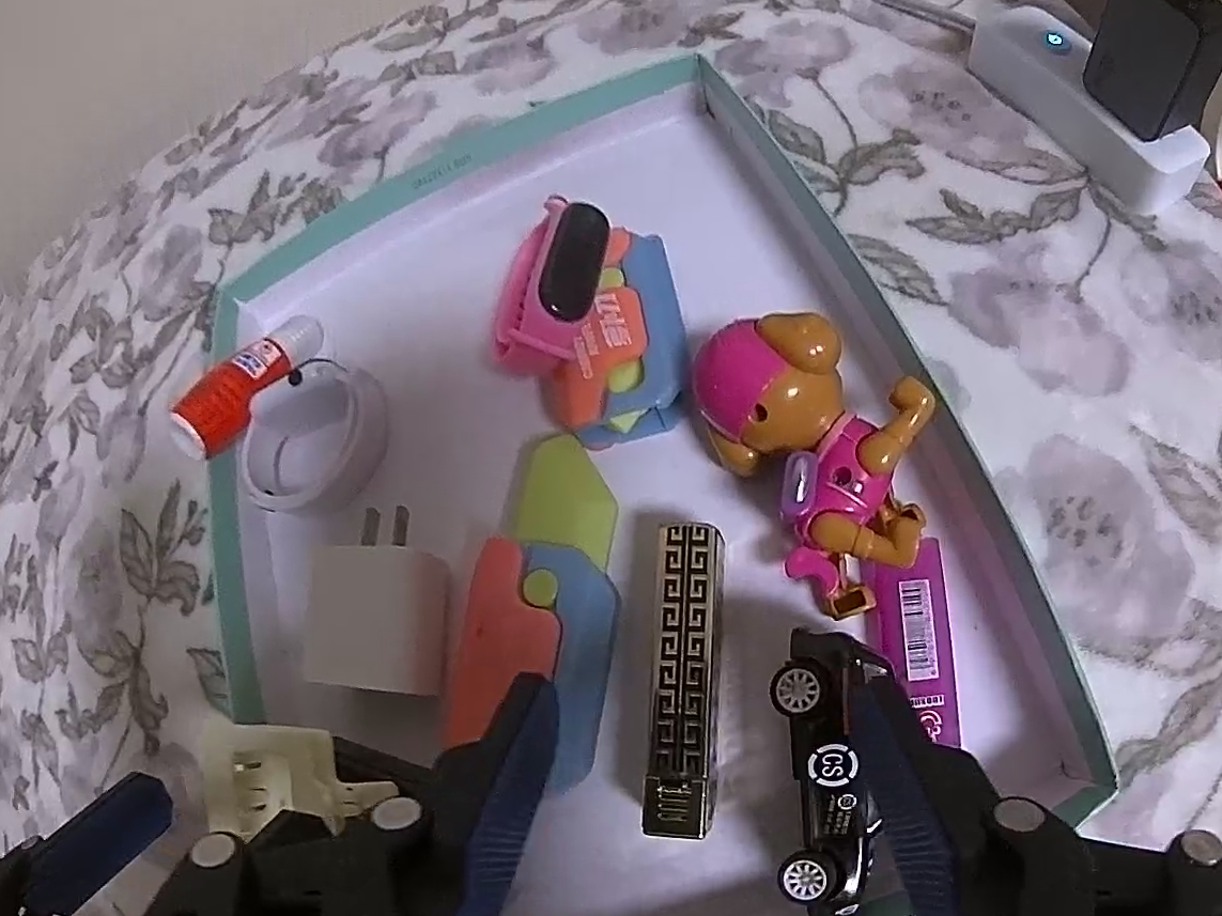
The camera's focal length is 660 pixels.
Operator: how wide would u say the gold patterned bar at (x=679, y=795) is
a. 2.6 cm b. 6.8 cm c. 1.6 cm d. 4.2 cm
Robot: c
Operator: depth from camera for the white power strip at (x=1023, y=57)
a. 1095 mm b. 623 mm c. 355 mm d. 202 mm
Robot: d
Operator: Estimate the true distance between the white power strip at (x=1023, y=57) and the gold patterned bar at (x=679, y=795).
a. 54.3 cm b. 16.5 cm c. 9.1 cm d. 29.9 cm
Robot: d
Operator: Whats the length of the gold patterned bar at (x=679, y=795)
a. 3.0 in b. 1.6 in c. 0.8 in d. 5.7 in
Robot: a
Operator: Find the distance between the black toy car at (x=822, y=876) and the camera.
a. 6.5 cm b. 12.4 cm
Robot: b
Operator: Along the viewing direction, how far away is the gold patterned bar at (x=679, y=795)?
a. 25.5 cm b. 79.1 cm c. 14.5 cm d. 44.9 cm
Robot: c
